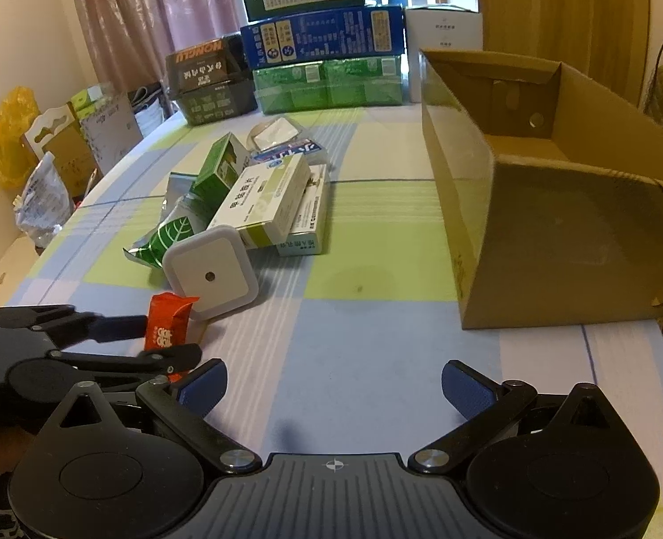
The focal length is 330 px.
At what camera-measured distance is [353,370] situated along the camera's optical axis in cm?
21.1

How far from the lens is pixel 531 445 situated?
0.053 metres

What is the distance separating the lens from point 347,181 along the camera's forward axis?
375mm

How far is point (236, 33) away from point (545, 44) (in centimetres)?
67.5

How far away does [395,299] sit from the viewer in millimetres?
247

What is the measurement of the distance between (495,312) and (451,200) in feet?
0.314

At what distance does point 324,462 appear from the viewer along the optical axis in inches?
2.18

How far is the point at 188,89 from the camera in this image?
21.39 inches

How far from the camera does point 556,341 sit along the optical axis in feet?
0.641

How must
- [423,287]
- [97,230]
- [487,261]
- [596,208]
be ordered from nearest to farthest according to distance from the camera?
[596,208] → [487,261] → [423,287] → [97,230]

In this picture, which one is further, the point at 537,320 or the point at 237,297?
the point at 237,297

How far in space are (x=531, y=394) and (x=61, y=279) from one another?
19.60 inches

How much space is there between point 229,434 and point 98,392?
0.464 ft

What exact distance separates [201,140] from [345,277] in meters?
0.452

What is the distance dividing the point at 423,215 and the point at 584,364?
0.200 meters

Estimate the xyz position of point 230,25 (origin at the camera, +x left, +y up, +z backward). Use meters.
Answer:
(0.480, 1.174, -1.225)

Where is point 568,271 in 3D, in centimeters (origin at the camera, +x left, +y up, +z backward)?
(-14.2, 0.0, -16.3)

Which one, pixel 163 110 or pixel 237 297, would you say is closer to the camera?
pixel 237 297

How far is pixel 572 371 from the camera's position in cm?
17.7

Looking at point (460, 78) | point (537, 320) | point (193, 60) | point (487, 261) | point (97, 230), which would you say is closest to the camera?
point (487, 261)

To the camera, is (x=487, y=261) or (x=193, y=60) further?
(x=193, y=60)

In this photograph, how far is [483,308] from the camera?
7.84 inches

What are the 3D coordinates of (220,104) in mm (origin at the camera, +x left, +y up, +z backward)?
(221, 332, -583)
